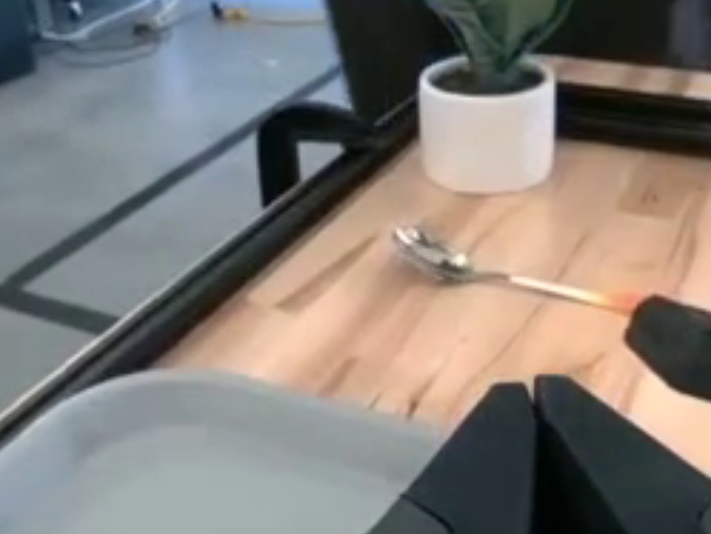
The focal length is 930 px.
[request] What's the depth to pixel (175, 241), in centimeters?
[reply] Somewhere near 246.2 cm.
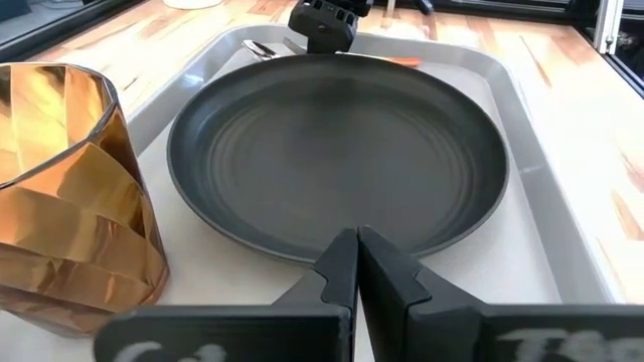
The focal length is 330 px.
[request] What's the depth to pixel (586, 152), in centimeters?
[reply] Somewhere near 30.0 cm.
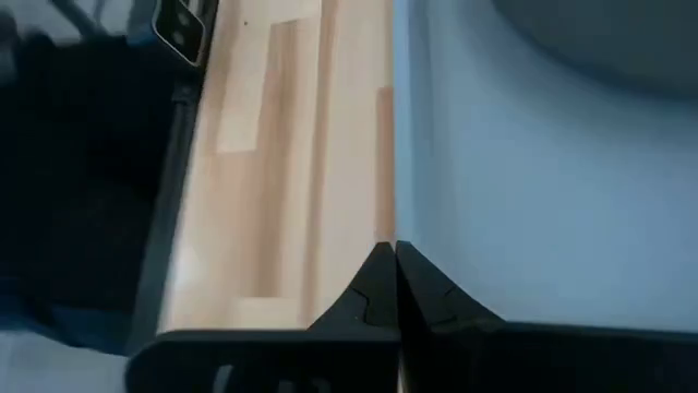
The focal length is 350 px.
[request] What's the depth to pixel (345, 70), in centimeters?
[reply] Somewhere near 23.5 cm.
